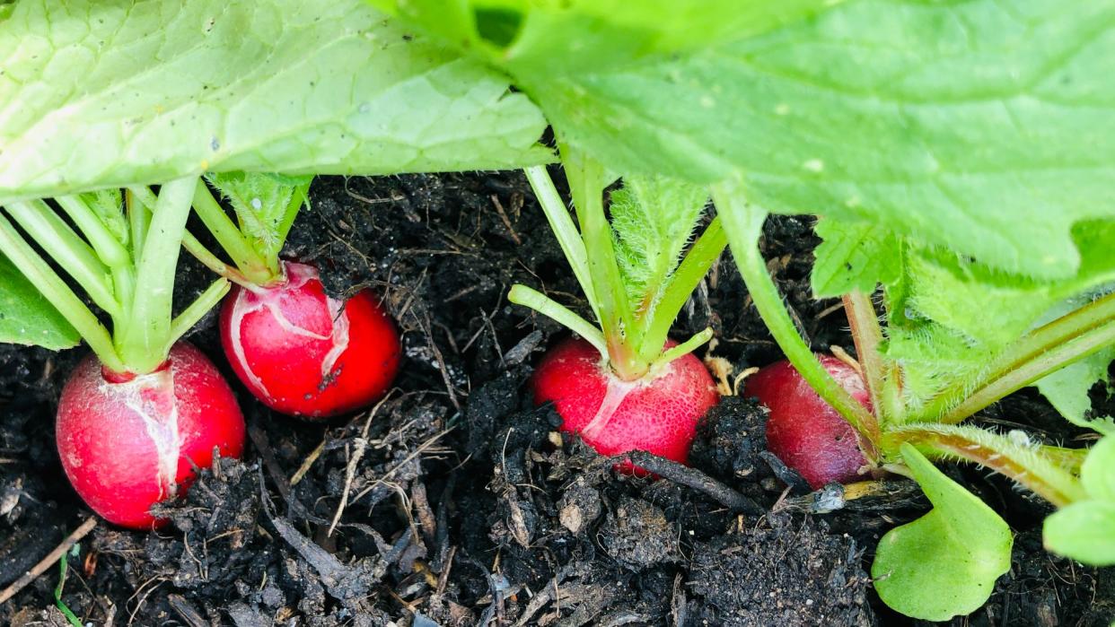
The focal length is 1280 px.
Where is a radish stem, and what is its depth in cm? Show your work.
Pixel: (777, 314)
Edge pixels: (713, 187), (871, 459)
Size in pixels = sqrt((871 - 713)**2 + (459 - 187)**2) = 315 px
Real size ~ 4.5 cm
Distance = focal length * real size / size in pixels = 1280 * 4.5 / 315 = 18.3 cm
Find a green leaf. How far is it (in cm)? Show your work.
Pixel: (943, 550)
Edge pixels: (926, 619), (956, 483)
Size in pixels = sqrt((956 - 926)**2 + (619 - 483)**2) = 139 px
Real size ~ 2.1 cm
Distance = focal length * real size / size in pixels = 1280 * 2.1 / 139 = 19.3 cm
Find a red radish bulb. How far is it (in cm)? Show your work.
Pixel: (144, 433)
Edge pixels: (65, 474), (229, 388)
Size in pixels = sqrt((229 - 65)**2 + (474 - 388)**2) = 185 px
Real size ~ 3.2 cm
Distance = focal length * real size / size in pixels = 1280 * 3.2 / 185 = 22.1 cm
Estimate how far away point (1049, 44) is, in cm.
15.5
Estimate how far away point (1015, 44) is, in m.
0.16
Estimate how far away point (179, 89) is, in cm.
18.4
